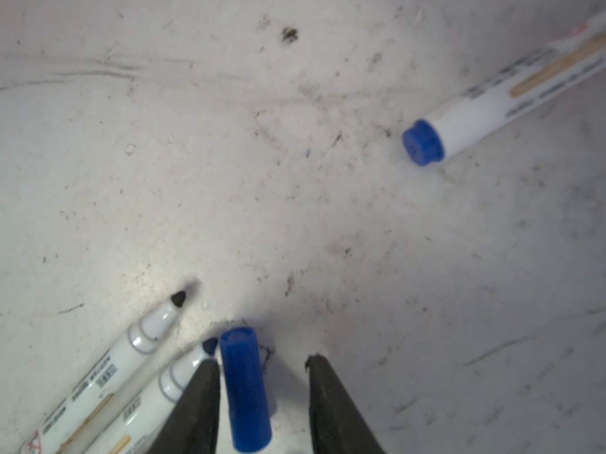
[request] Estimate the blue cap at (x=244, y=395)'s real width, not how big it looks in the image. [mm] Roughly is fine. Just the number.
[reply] 13
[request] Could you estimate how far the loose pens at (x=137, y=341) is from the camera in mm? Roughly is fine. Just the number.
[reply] 104
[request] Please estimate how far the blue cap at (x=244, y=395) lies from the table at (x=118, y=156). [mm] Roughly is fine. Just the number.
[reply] 95
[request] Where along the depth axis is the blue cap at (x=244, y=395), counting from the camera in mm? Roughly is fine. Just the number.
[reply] 98
